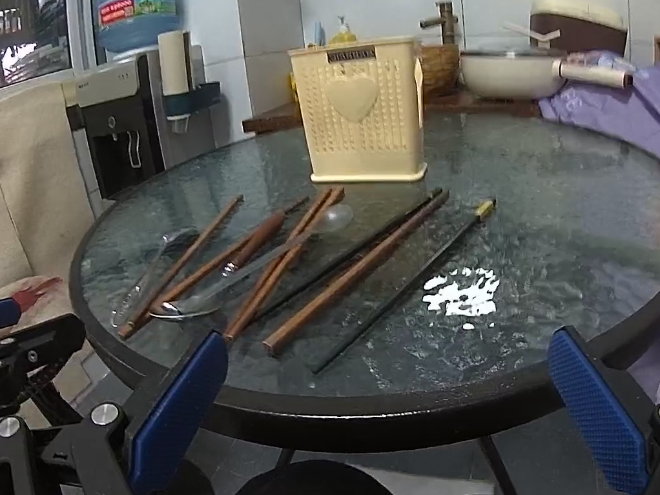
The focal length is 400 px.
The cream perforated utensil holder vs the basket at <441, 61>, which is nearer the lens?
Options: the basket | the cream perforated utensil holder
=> the cream perforated utensil holder
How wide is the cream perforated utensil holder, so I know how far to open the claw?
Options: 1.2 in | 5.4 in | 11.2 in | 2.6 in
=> 5.4 in
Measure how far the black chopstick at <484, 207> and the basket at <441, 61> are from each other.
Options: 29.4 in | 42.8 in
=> 29.4 in
